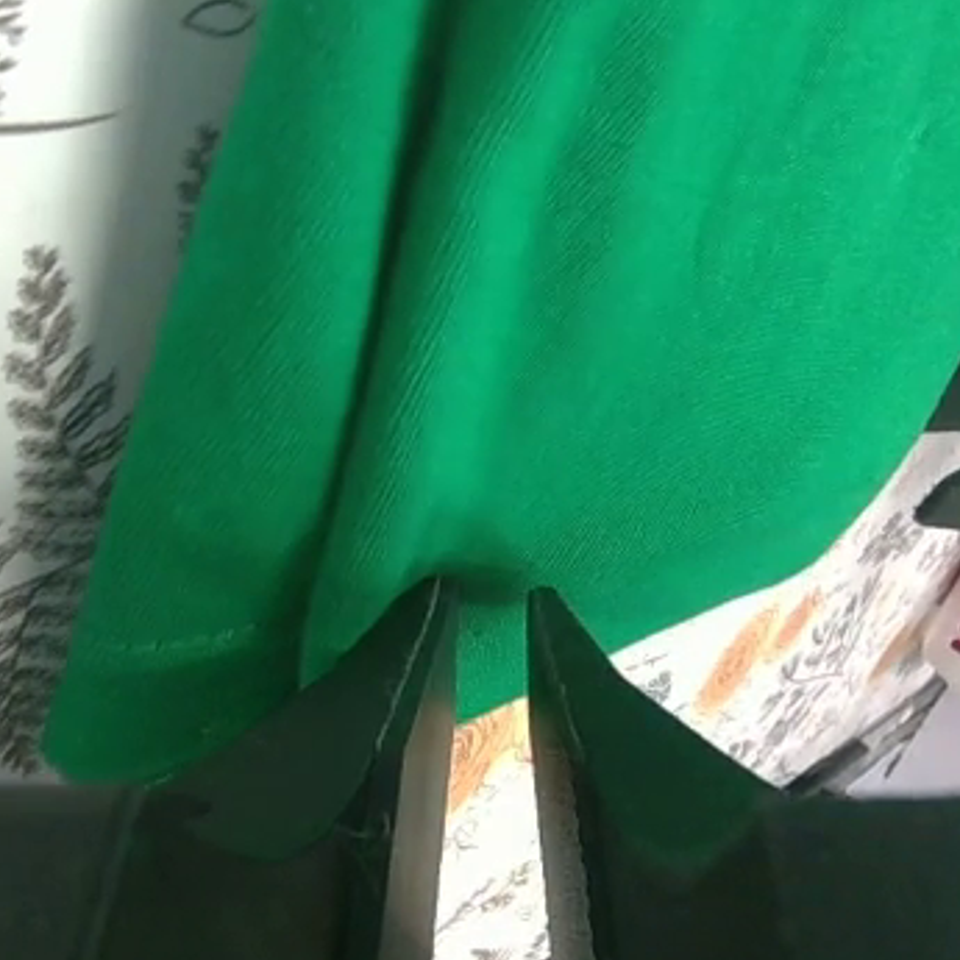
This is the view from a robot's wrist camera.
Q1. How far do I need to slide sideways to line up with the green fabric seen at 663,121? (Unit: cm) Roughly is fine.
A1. The side offset from the fingertips to the green fabric seen at 663,121 works out to 2 cm to the right.

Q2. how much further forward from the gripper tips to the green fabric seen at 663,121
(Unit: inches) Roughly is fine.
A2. The gripper's remaining advance to be level with the green fabric seen at 663,121 is 1 in.

